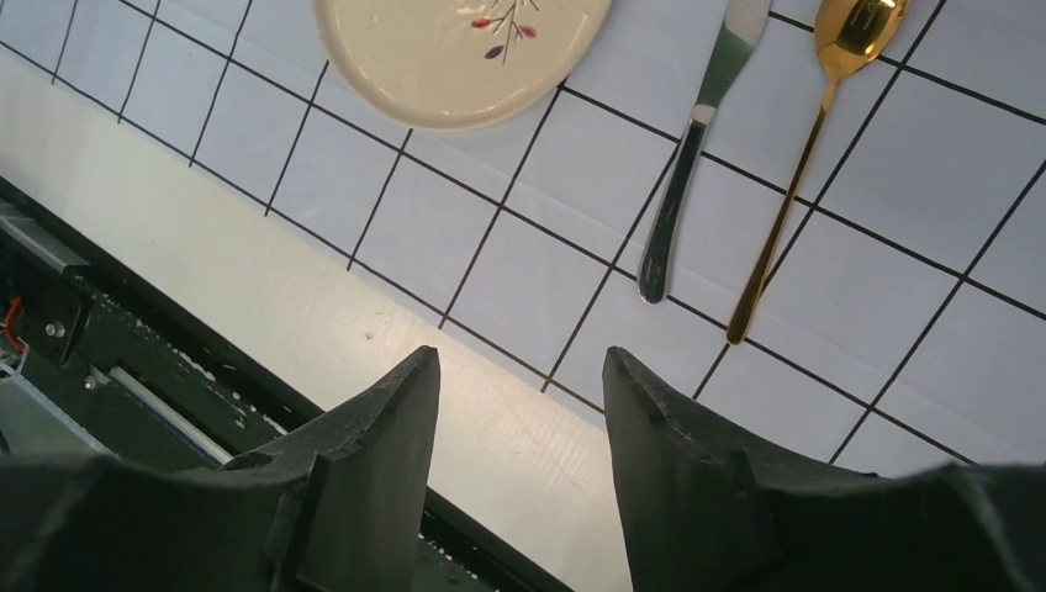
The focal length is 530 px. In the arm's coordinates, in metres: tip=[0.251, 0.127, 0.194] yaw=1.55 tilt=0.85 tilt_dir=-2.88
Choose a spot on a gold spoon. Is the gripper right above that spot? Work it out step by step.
Gold spoon: pixel (859, 24)
Spot straight below the gripper: (615, 298)
Gap right in the picture ≈ 0.123 m
Gap up in the picture ≈ 0.142 m
Picture right, in the arm's axes = (cos(yaw), sin(yaw)) = (cos(1.55), sin(1.55)) = (0.021, 1.000)
Picture up, in the arm's axes = (-sin(yaw), cos(yaw)) = (-1.000, 0.021)
Move = gap right × picture right + gap up × picture up = 0.123 × (0.021, 1.000) + 0.142 × (-1.000, 0.021) = (-0.139, 0.126) m
Goal = tip + move = (0.251, 0.127) + (-0.139, 0.126) = (0.112, 0.253) m
Distance to move = √((-0.139)² + 0.126²) = 0.188 m
Lined up (within 0.02 m)? 0.188 ≥ 0.02, so no
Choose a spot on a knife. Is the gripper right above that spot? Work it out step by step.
Knife: pixel (743, 27)
Spot straight below the gripper: (615, 298)
Gap right in the picture ≈ 0.070 m
Gap up in the picture ≈ 0.154 m
Picture right, in the arm's axes = (cos(yaw), sin(yaw)) = (cos(1.55), sin(1.55)) = (0.021, 1.000)
Picture up, in the arm's axes = (-sin(yaw), cos(yaw)) = (-1.000, 0.021)
Move = gap right × picture right + gap up × picture up = 0.070 × (0.021, 1.000) + 0.154 × (-1.000, 0.021) = (-0.153, 0.073) m
Goal = tip + move = (0.251, 0.127) + (-0.153, 0.073) = (0.098, 0.200) m
Distance to move = √((-0.153)² + 0.073²) = 0.170 m
Lined up (within 0.02 m)? 0.170 ≥ 0.02, so no
